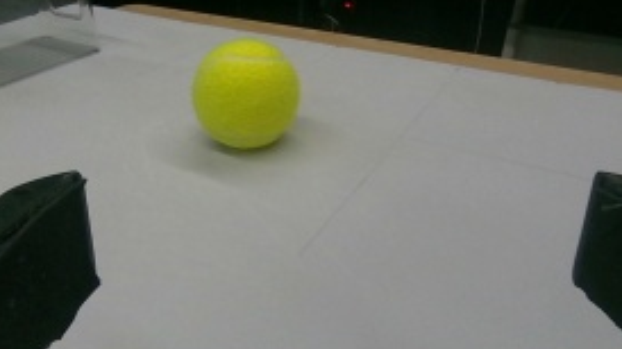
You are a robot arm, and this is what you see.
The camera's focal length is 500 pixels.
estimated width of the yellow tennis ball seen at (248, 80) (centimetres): 6
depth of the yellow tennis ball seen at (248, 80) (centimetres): 28
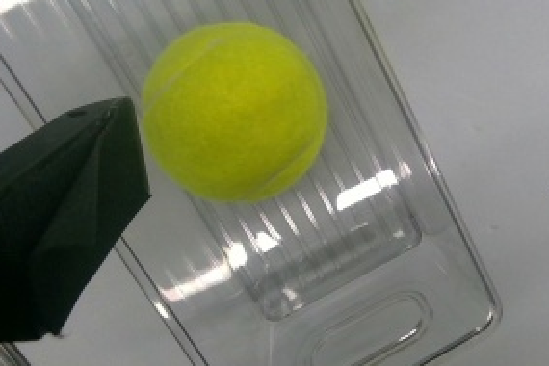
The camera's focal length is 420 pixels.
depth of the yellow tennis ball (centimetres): 13
